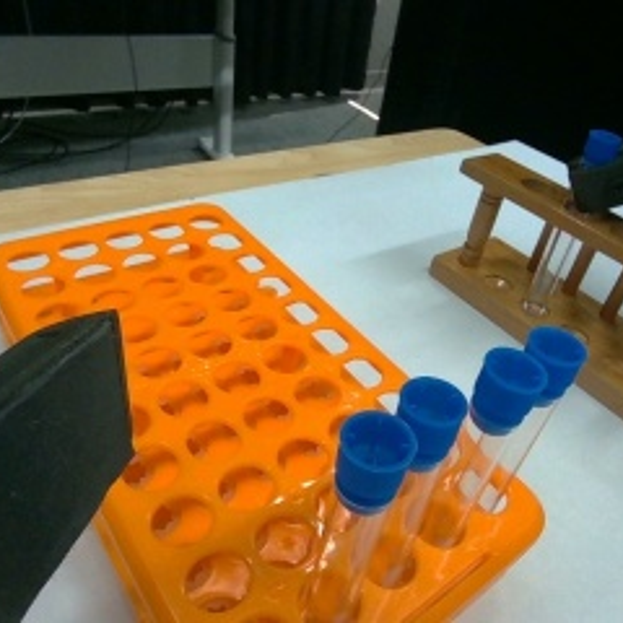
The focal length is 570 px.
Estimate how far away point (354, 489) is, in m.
0.119
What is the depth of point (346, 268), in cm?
38.3
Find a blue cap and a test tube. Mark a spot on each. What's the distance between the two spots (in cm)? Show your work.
Blue cap: pixel (375, 458), depth: about 12.2 cm
Test tube: pixel (510, 385), depth: about 13.7 cm
Difference across the image: about 3.6 cm
Depth difference = 13.7 - 12.2 = 1.5 cm
Straight-line distance = sqrt(difference across the image^2 + depth difference^2) = sqrt(3.6^2 + 1.5^2) = 3.9 cm
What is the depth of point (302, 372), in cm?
22.7
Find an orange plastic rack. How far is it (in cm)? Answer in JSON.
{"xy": [247, 362], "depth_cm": 22.8}
